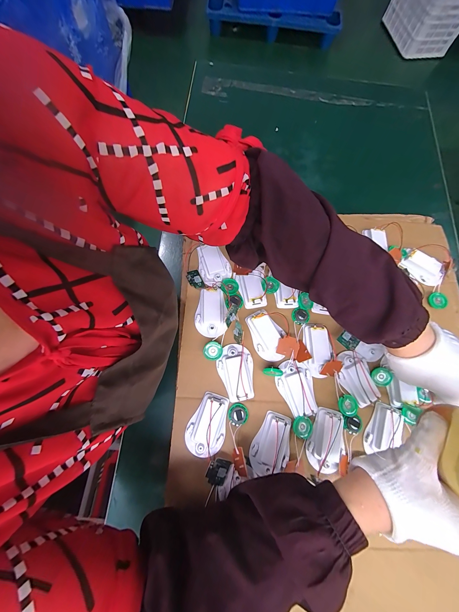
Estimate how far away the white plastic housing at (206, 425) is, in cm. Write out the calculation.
Edges: (218, 394), (197, 457)
True size ≈ 9.0 cm
Size in the image = √((218 − 197)² + (457 − 394)²) = 66 px
Focal length ≈ 230 px
Depth = focal length × true size / size in the image = 230 × 9.0 / 66 = 31.4 cm
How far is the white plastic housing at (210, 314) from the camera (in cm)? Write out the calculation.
Edges: (212, 289), (212, 339)
True size ≈ 7.7 cm
Size in the image = 339 − 289 = 50 px
Depth = focal length × true size / size in the image = 230 × 7.7 / 50 = 35.4 cm
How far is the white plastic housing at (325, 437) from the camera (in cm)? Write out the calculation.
Edges: (337, 411), (316, 472)
True size ≈ 8.9 cm
Size in the image = √((337 − 316)² + (472 − 411)²) = 65 px
Depth = focal length × true size / size in the image = 230 × 8.9 / 65 = 31.5 cm
